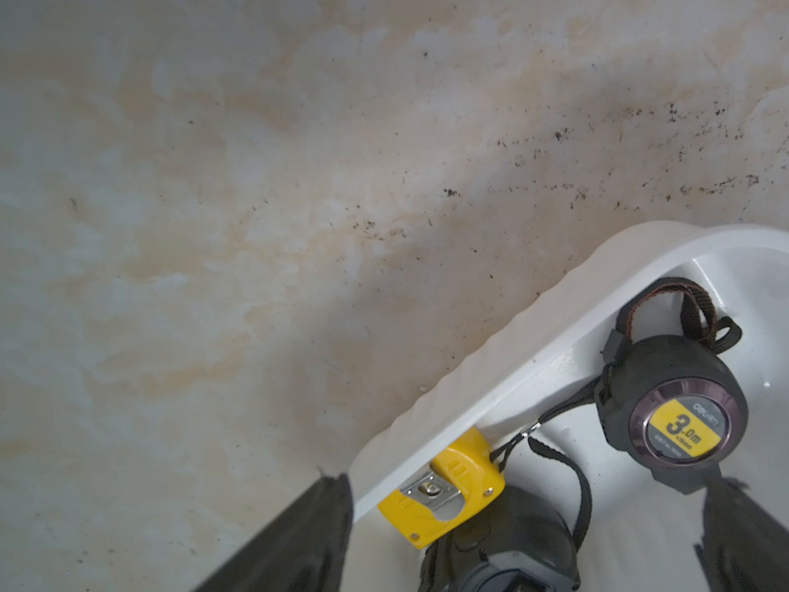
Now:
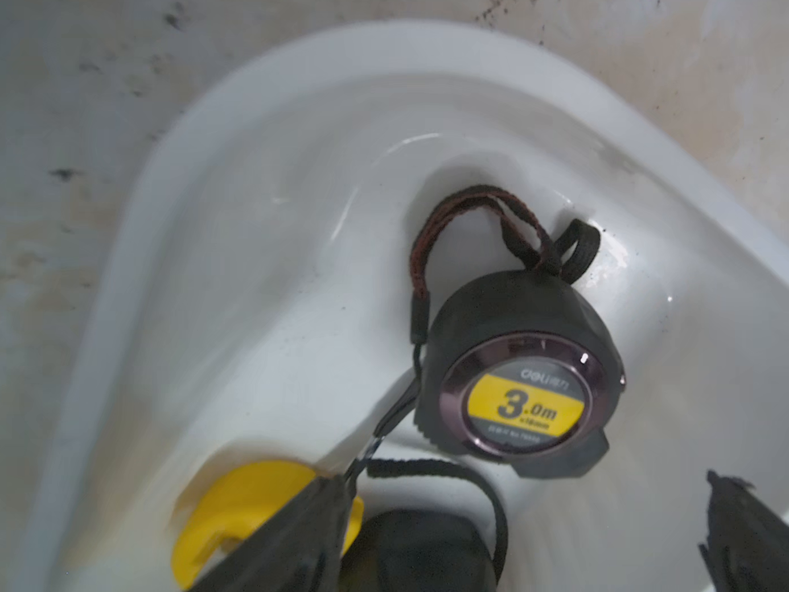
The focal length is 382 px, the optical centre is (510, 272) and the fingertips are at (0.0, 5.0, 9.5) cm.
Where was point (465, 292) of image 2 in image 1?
[656, 343]
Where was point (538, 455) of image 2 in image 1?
[674, 467]
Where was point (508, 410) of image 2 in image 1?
[673, 427]
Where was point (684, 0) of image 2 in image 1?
out of view
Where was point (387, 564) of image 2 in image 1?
[516, 524]
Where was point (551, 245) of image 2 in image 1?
[712, 328]
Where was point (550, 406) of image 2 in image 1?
[698, 433]
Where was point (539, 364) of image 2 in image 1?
[707, 402]
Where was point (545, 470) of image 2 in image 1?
[672, 480]
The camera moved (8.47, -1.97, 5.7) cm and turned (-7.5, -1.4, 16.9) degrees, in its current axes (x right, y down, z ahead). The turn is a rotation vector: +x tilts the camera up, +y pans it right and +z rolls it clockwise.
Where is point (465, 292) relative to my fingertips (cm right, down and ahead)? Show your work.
Same point in image 1: (656, 343)
Lens distortion: small
Without the rotation = (656, 343) rotated by (7.5, 1.4, -16.9) degrees = (673, 247)
Shift in x = 673 − 465 = 208 px
Pixels from centre = 673 − 510 = 163 px
Depth = (focal length × move right − pixels from centre × move ahead) / shift = (382 × 8.47 − 163 × 5.7) / 208 = (3235.54 − 929.1) / 208 = 2306.44 / 208 = 11.1 cm
Right of the camera = (x − centre x) × depth / focal length = (465 − 510) × 11.1 / 382 = -1.3 cm
Down from the camera = (y − centre y) × depth / focal length = (292 − 272) × 11.1 / 382 = 0.6 cm
Offset = (right, down, depth) − fingertips = (-1.3, 0.6, 11.1) − (0.0, 5.0, 9.5) = (-1.3, -4.4, 1.6) cm
Would the fingertips close on that exact spot? no
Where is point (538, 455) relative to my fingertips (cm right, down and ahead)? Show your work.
Same point in image 1: (674, 467)
Lens distortion: small
Without the rotation = (674, 467) rotated by (7.5, 1.4, -16.9) degrees = (718, 356)
Shift in x = 718 − 538 = 180 px
Pixels from centre = 718 − 510 = 208 px
Depth = (focal length × move right − pixels from centre × move ahead) / shift = (382 × 8.47 − 208 × 5.7) / 180 = (3235.54 − 1185.6) / 180 = 2049.94 / 180 = 11.4 cm
Right of the camera ≈ 0.8 cm
Down from the camera ≈ 5.1 cm
Offset = (right, down, depth) − fingertips = (0.8, 5.1, 11.4) − (0.0, 5.0, 9.5) = (0.8, 0.1, 1.9) cm
Would the fingertips close on that exact spot? no
